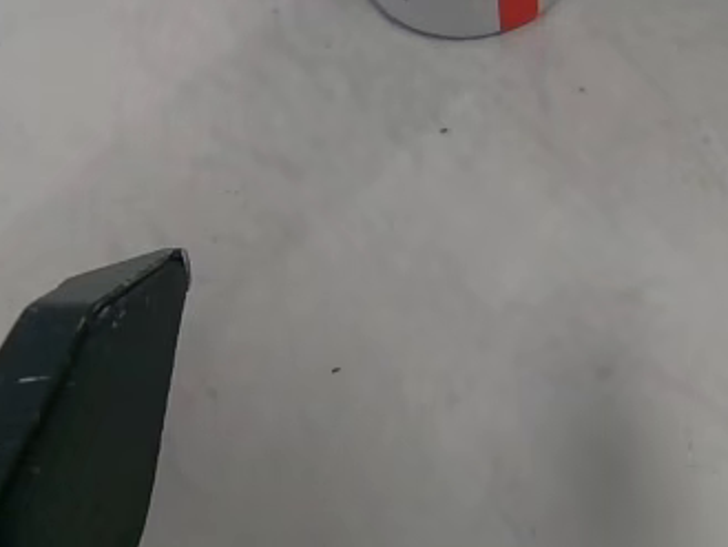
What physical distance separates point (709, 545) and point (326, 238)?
0.295 ft

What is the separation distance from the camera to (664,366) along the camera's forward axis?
0.157 m

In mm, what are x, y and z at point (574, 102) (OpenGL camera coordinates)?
(45, 36, -183)

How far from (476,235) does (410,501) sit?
2.09 inches

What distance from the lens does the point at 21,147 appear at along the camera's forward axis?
20.2 centimetres

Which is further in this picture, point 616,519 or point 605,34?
point 605,34

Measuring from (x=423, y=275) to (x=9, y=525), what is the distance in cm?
11.7

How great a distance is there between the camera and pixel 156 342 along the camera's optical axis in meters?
0.095

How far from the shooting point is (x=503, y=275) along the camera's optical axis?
0.554ft

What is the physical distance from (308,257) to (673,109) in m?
0.082

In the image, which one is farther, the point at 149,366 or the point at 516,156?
the point at 516,156

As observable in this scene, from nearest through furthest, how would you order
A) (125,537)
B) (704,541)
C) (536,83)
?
(125,537), (704,541), (536,83)

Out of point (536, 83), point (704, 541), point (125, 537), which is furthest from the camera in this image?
point (536, 83)

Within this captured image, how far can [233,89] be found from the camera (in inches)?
7.82

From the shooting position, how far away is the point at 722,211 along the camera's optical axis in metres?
0.167

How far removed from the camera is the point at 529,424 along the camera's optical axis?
0.156 meters

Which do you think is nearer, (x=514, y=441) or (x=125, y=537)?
(x=125, y=537)

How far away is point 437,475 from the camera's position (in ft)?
0.508

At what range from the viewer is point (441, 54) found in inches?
7.61

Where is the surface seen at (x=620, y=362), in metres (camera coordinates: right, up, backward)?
(0.047, -0.016, -0.158)

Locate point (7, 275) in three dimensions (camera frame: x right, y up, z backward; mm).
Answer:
(-76, 0, -188)

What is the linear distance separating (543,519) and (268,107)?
0.344ft
